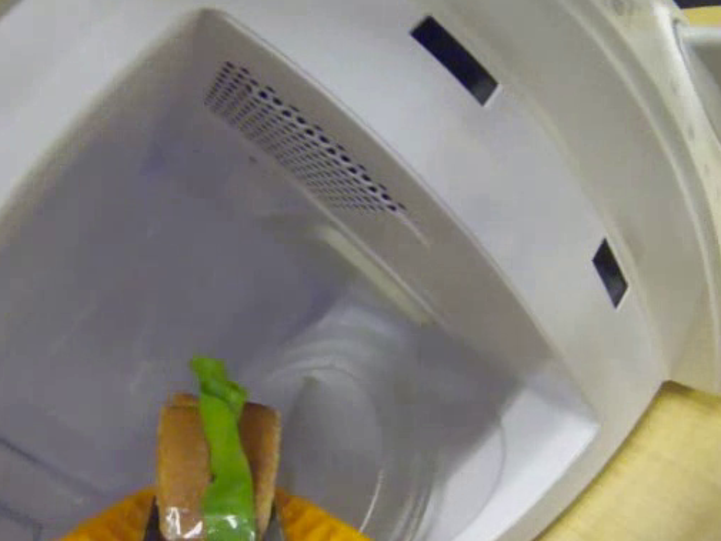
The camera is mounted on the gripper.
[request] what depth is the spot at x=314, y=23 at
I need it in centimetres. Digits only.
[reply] 7.6
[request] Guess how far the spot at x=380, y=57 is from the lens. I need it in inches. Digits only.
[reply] 3.2
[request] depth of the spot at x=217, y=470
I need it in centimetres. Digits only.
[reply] 11.4
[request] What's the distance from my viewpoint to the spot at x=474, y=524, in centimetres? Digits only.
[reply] 14.6
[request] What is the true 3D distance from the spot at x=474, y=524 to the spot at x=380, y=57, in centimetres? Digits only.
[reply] 16.8
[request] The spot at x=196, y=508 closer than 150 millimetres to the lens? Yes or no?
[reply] yes
